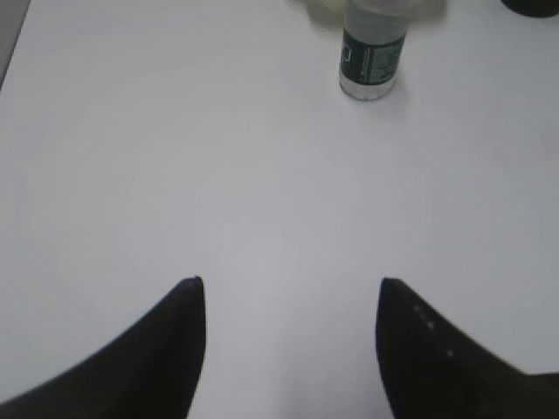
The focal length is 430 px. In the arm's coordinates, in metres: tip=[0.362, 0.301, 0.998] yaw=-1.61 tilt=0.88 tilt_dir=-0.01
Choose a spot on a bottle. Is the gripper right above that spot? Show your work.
Bottle: at (376, 24)
Going straight down, the gripper lands at: (292, 388)
Error right in the image ≈ 0.074 m
Error up in the image ≈ 0.277 m
Image right, in the arm's axes = (cos(yaw), sin(yaw)) = (cos(-1.61), sin(-1.61)) = (-0.039, -0.999)
Image up, in the arm's axes = (-sin(yaw), cos(yaw)) = (0.999, -0.039)
Move = error right * image right + error up * image up = 0.074 * (-0.039, -0.999) + 0.277 * (0.999, -0.039) = (0.274, -0.085) m
Target = tip + move = (0.362, 0.301) + (0.274, -0.085) = (0.636, 0.216) m
Length of the move = sqrt(0.274^2 + (-0.085)^2) = 0.287 m
Lined up (within 0.02 m)? 0.287 >= 0.02, so no
